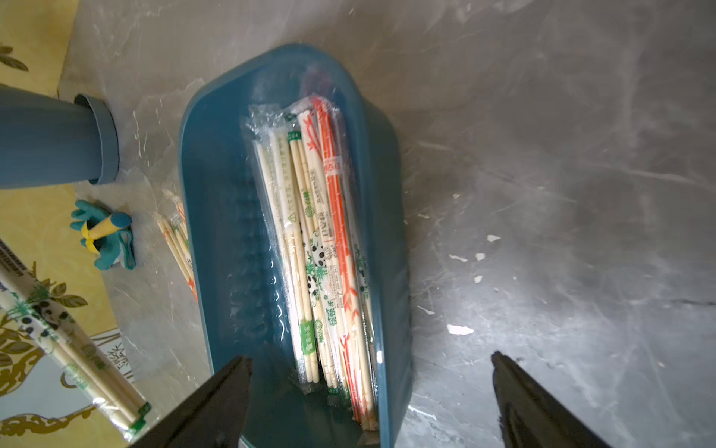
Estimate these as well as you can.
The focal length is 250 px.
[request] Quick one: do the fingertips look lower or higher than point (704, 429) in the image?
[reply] higher
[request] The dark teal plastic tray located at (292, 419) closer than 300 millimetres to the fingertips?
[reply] yes
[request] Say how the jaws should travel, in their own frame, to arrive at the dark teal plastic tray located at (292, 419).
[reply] left 57 millimetres / down 133 millimetres / forward 53 millimetres
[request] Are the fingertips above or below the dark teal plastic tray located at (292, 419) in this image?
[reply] above
